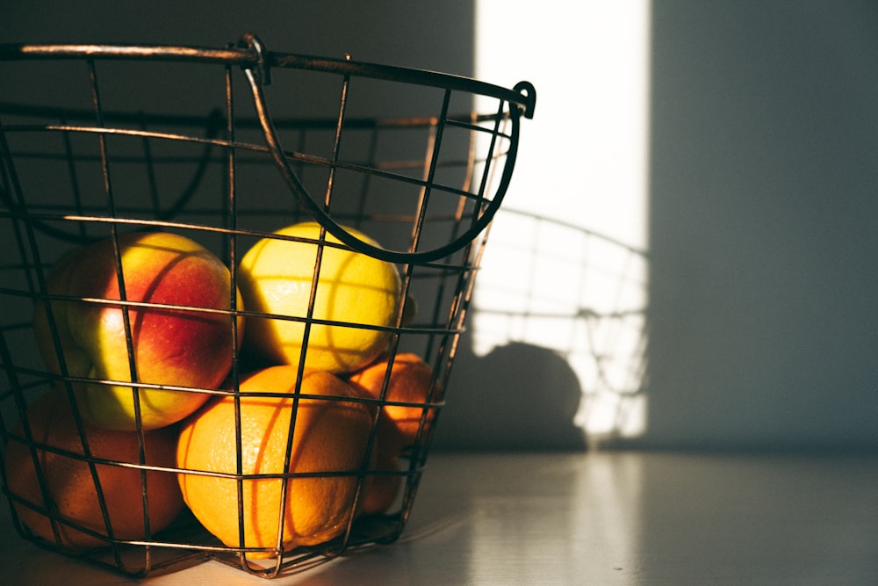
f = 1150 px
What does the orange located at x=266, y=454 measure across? 78 mm.
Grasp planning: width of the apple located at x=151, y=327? 78 mm.
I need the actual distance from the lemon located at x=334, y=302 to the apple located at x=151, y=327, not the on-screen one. 77 mm.
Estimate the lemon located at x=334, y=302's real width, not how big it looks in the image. 68 mm.
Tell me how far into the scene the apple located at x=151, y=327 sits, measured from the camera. 429 mm.
